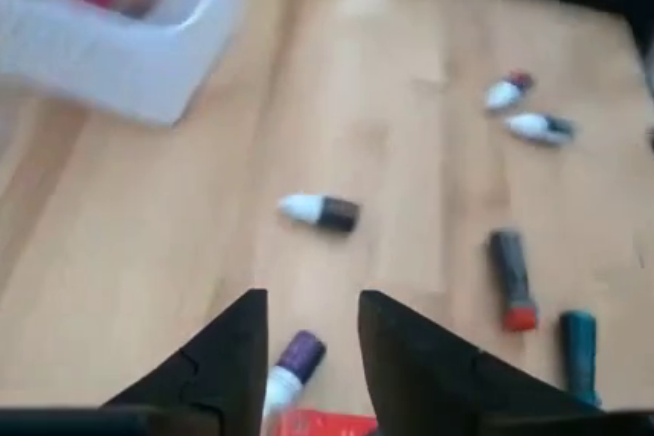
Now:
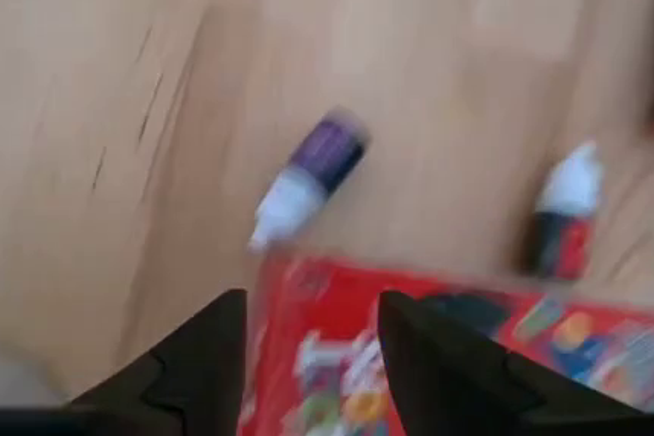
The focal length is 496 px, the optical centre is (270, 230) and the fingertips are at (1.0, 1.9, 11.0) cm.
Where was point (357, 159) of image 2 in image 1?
[322, 355]
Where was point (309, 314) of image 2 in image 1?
out of view
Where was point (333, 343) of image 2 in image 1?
out of view
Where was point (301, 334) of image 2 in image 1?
out of view
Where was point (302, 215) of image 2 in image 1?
[289, 393]
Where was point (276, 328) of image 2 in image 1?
out of view
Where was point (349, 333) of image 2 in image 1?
out of view
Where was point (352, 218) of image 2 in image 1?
[321, 399]
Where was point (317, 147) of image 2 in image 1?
[297, 346]
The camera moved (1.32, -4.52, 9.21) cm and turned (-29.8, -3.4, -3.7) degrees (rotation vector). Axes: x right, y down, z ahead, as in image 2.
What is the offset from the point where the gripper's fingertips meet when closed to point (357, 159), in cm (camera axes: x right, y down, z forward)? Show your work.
Match in image 1: (322, 355)
Lens distortion: small
Without the rotation = (322, 355) rotated by (29.8, 3.4, 3.7) degrees = (353, 95)
Parallax in y = 95 - 159 = -64 px
Pixels from centre = 95 - 230 = -135 px
Depth = (focal length × move down - pixels from centre × move ahead) / parallax = (496 × (-4.52) - (-135) × 9.21) / (-64) = (-2241.92 - (-1243.35)) / (-64) = -998.57 / (-64) = 15.6 cm
Right of the camera = (x - centre x) × depth / focal length = (357 - 270) × 15.6 / 496 = 2.7 cm
Down from the camera = (y - centre y) × depth / focal length = (159 - 230) × 15.6 / 496 = -2.2 cm
Offset = (right, down, depth) - fingertips = (2.7, -2.2, 15.6) - (1.0, 1.9, 11.0) = (1.7, -4.1, 4.6) cm
If I closed now, would that point be between the fingertips? no
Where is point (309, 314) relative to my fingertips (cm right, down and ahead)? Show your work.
Match in image 1: out of view, so can't triangulate
Estimated depth ≈ 13.2 cm
Right of the camera = (x - centre x) × depth / focal length = (309 - 270) × 13.2 / 496 = 1.0 cm
Down from the camera = (y - centre y) × depth / focal length = (314 - 230) × 13.2 / 496 = 2.2 cm
Offset = (right, down, depth) - fingertips = (1.0, 2.2, 13.2) - (1.0, 1.9, 11.0) = (0.0, 0.3, 2.2) cm
If I closed now, would that point be between the fingertips? no
